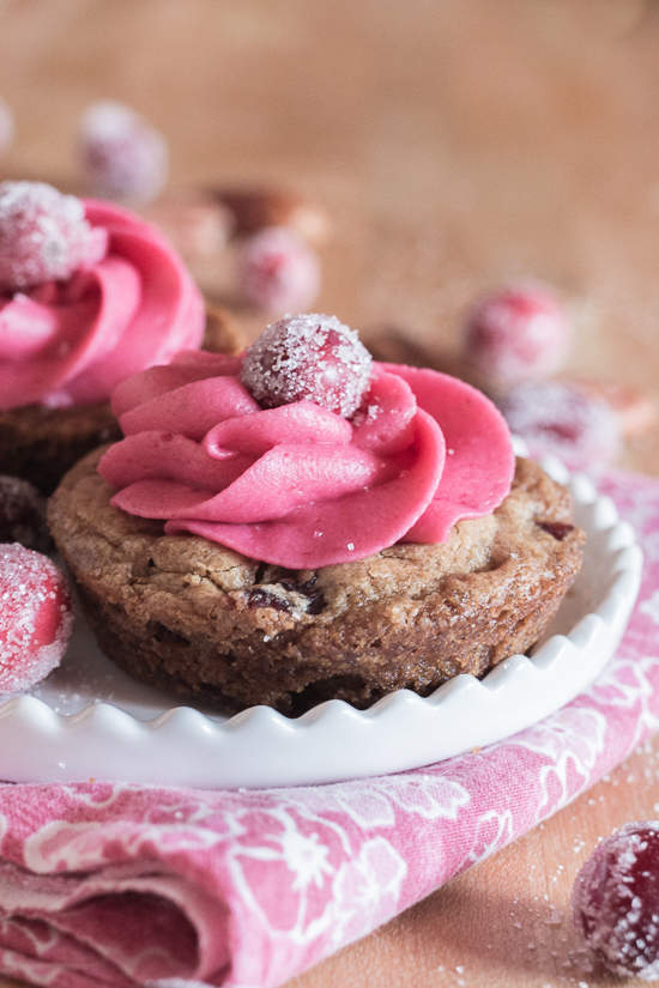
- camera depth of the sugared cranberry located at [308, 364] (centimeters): 21.5
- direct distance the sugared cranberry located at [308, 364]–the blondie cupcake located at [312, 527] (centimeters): 2.2
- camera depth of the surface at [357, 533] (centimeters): 21.2
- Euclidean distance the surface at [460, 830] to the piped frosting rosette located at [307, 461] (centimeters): 5.2
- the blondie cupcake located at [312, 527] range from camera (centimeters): 21.4
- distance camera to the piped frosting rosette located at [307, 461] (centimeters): 21.3
